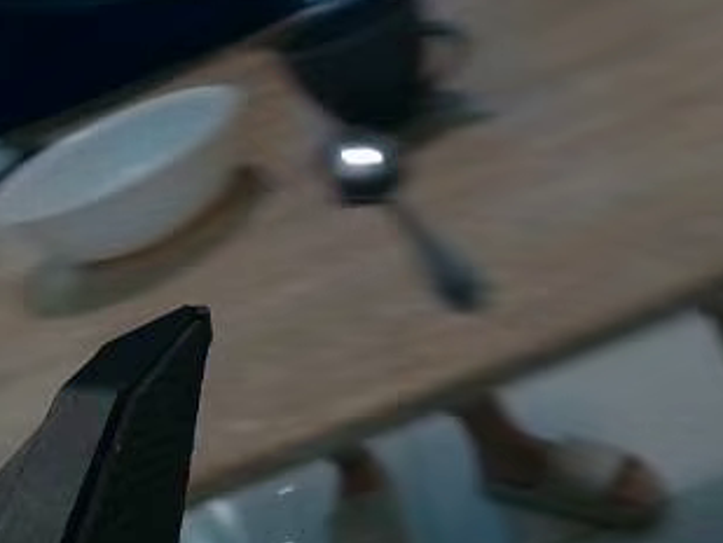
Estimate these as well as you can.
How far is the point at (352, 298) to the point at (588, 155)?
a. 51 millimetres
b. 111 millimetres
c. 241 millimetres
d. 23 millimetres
b
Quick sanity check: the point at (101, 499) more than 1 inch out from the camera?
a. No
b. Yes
b
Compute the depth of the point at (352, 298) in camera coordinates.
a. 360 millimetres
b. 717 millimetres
a
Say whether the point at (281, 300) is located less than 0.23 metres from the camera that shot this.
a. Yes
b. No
b
